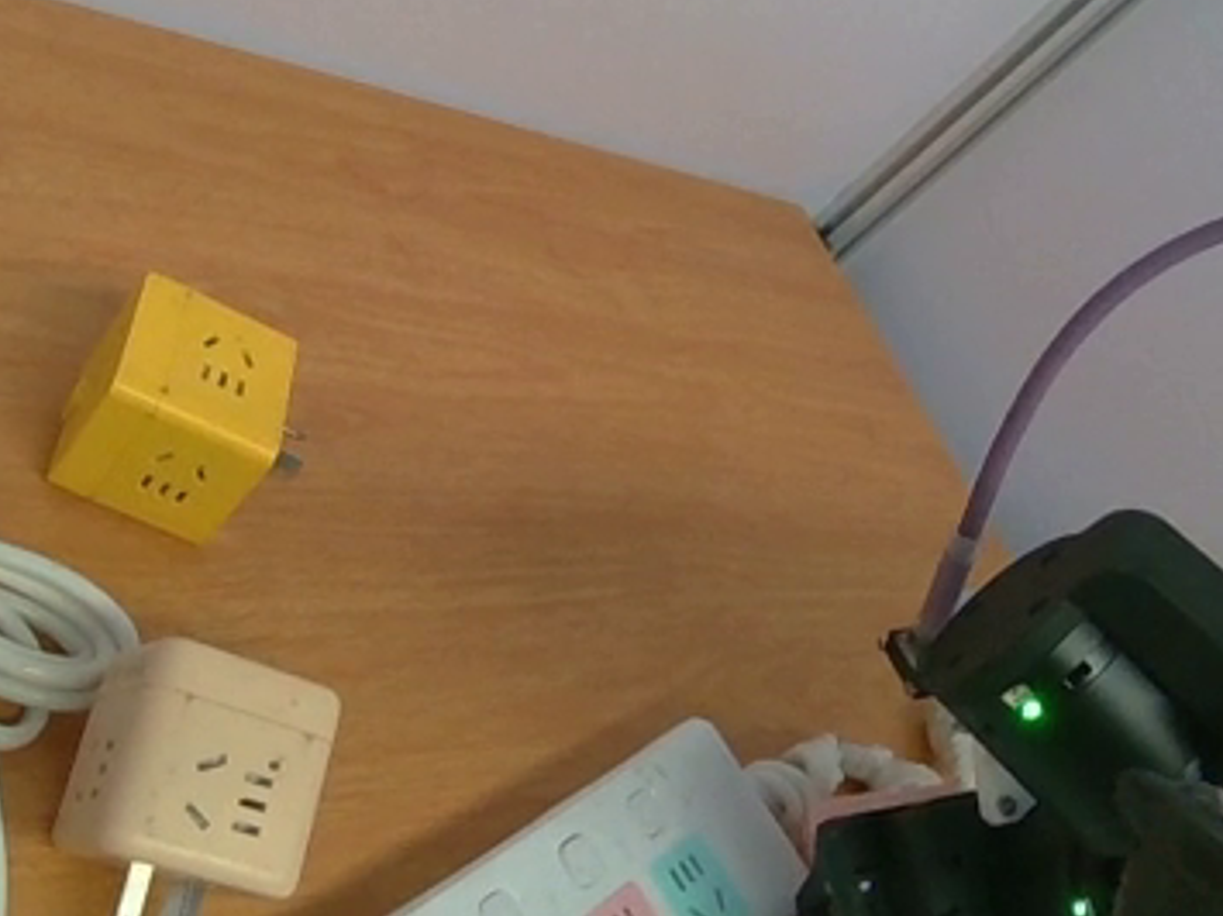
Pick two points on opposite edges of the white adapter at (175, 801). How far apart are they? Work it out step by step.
Actual size ≈ 6.7 cm
Endpoints: (75, 771), (309, 842)
Size in pixels = √((309 − 75)² + (842 − 771)²) = 245 px
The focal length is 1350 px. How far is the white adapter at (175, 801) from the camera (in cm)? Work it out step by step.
Depth = focal length × actual size ÷ size in pixels = 1350 × 6.7 ÷ 245 = 36.9 cm
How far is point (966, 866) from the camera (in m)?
0.409
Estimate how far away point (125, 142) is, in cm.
58.1
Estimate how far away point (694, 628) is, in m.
0.604
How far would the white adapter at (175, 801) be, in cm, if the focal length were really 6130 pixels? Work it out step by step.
Depth = focal length × actual size ÷ size in pixels = 6130 × 6.7 ÷ 245 = 167.6 cm
